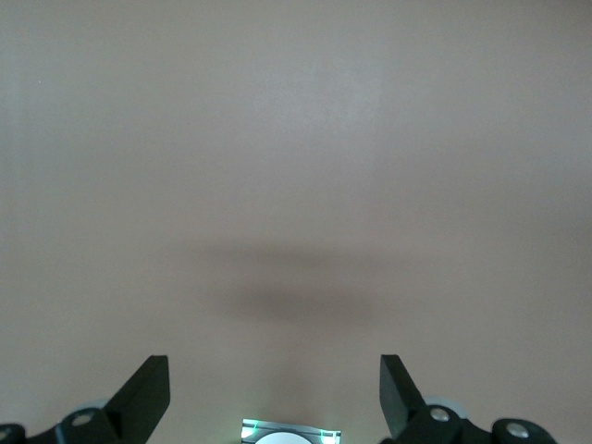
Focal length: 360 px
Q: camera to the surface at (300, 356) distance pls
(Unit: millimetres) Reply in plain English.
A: In camera coordinates, the surface at (300, 356) has a depth of 645 mm.
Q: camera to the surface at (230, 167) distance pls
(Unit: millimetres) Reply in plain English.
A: In camera coordinates, the surface at (230, 167) has a depth of 585 mm.
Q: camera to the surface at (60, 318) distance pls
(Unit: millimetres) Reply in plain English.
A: In camera coordinates, the surface at (60, 318) has a depth of 643 mm.
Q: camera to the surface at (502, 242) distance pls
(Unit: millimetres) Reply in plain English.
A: In camera coordinates, the surface at (502, 242) has a depth of 596 mm.
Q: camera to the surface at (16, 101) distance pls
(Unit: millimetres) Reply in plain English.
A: In camera coordinates, the surface at (16, 101) has a depth of 579 mm.
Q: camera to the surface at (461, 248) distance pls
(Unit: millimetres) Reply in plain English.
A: In camera coordinates, the surface at (461, 248) has a depth of 600 mm.
